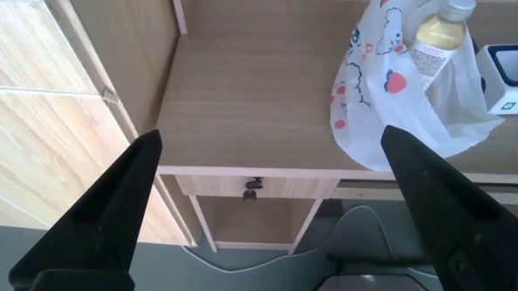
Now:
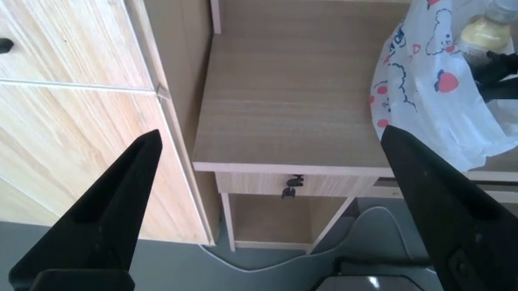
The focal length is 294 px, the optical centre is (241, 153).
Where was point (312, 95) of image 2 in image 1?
[274, 95]
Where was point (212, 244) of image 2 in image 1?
[194, 245]
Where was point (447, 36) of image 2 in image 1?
[397, 35]
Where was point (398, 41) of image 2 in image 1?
[355, 40]
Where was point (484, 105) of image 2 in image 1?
[429, 106]
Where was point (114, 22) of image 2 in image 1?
[42, 25]
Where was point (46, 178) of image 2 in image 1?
[15, 181]
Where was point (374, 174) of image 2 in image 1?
[336, 176]
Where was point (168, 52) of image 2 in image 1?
[114, 54]
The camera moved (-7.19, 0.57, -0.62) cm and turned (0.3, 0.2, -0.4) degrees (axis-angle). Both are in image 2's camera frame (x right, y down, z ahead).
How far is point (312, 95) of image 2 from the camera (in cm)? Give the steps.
Same point in image 1: (274, 95)
Lens distortion: small
With the camera's turn undone = (274, 95) rotated by (-0.3, -0.2, 0.4) degrees = (273, 97)
Parallax in x = 273 - 312 = -39 px
Pixels from centre = 273 - 241 = 32 px
Depth = (focal length * move right - pixels from centre * move ahead) / parallax = (294 * (-7.19) - 32 * (-0.62)) / (-39) = (-2113.86 - (-19.84)) / (-39) = -2094.02 / (-39) = 53.7 cm
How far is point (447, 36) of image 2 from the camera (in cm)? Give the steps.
Same point in image 1: (397, 35)
Lens distortion: small
With the camera's turn undone = (397, 35) rotated by (-0.3, -0.2, 0.4) degrees = (396, 38)
Parallax in x = 396 - 447 = -51 px
Pixels from centre = 396 - 241 = 155 px
Depth = (focal length * move right - pixels from centre * move ahead) / parallax = (294 * (-7.19) - 155 * (-0.62)) / (-51) = (-2113.86 - (-96.1)) / (-51) = -2017.76 / (-51) = 39.6 cm
